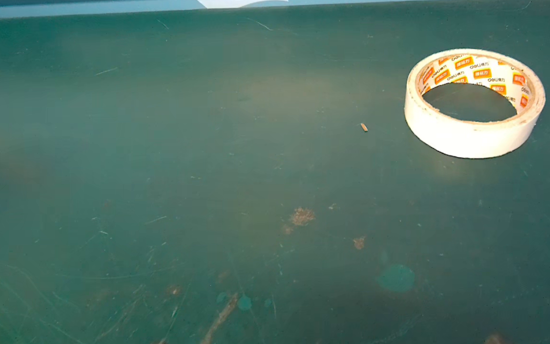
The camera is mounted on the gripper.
How far do you reckon the tape roll located at x=473, y=105 is from the spot at x=261, y=149? A string stretched from the tape roll located at x=473, y=105 to the spot at x=261, y=149 would measure 17.1 cm.
For this image, determine the depth of the tape roll located at x=473, y=105. The range from the camera to the tape roll located at x=473, y=105 is 23.6 cm.
I want to know how far the spot at x=451, y=95 is from the camera. The distance between the lens and the spot at x=451, y=95 is 24.6 cm.
Estimate the distance between the camera and the spot at x=33, y=301. Looking through the camera, the spot at x=33, y=301 is about 21.7 cm away.
Say the depth of the spot at x=476, y=108. The spot at x=476, y=108 has a depth from the camera of 23.3 cm.
please estimate depth for the spot at x=213, y=244 The range from the camera to the spot at x=213, y=244 is 21.2 cm.
does the spot at x=32, y=252 sit further than 50 cm away from the lens
True or false? False
i need the depth for the spot at x=261, y=149 The spot at x=261, y=149 sits 25.8 cm from the camera.
